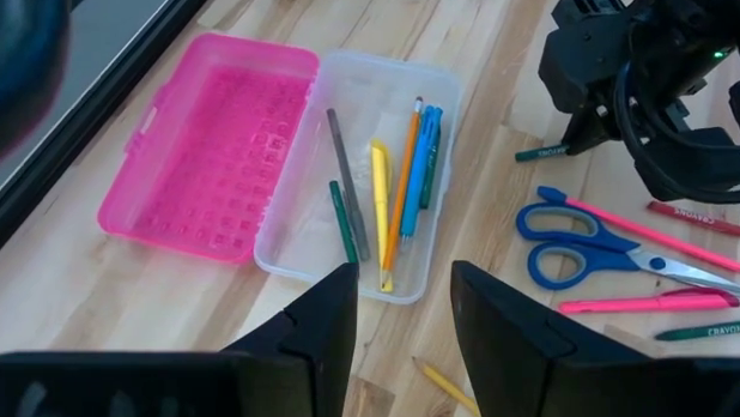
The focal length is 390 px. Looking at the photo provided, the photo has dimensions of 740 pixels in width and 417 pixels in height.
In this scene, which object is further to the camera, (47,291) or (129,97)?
(129,97)

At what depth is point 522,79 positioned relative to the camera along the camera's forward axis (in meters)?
0.396

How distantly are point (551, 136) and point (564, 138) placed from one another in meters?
0.016

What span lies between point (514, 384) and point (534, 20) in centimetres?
45.8

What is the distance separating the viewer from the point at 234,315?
309 mm

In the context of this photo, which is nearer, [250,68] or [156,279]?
[156,279]

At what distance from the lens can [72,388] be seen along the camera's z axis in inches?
1.37

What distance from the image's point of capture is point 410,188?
13.20 inches

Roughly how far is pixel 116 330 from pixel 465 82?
385 millimetres

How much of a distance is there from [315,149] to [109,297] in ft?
0.697

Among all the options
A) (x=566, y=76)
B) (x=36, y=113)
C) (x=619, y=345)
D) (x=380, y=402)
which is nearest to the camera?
(x=619, y=345)

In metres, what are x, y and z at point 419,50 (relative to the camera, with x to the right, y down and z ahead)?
(0.053, -0.167, 0.414)

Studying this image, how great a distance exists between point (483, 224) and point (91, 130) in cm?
38.1

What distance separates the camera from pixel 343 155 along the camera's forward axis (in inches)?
13.98

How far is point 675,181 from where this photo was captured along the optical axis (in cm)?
24.6

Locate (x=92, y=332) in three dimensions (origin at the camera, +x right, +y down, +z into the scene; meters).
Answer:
(-0.221, 0.099, 0.305)

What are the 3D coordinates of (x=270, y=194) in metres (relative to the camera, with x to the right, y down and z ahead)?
(-0.089, -0.012, 0.346)

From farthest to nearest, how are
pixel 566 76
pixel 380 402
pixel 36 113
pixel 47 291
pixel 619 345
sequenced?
pixel 36 113
pixel 47 291
pixel 380 402
pixel 566 76
pixel 619 345

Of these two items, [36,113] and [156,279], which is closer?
[156,279]

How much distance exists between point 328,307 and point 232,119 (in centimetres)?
34.2

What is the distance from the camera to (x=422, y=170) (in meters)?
0.341

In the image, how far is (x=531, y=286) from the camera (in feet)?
1.030

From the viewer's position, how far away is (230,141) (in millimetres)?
367
